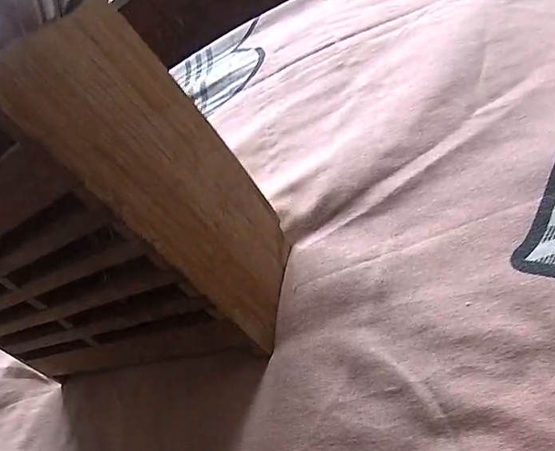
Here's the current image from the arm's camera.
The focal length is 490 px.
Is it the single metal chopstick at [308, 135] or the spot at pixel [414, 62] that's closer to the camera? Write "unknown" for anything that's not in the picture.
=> unknown
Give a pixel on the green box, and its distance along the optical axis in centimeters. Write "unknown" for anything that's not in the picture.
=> unknown
Is it the tablecloth at [498, 292] or the spot at pixel [492, 106] that's closer to the camera? Write "unknown" for anything that's not in the picture.
=> the tablecloth at [498, 292]
Find the holder and give the pixel. Write "unknown" for anything that's not in the picture.
=> [90, 212]
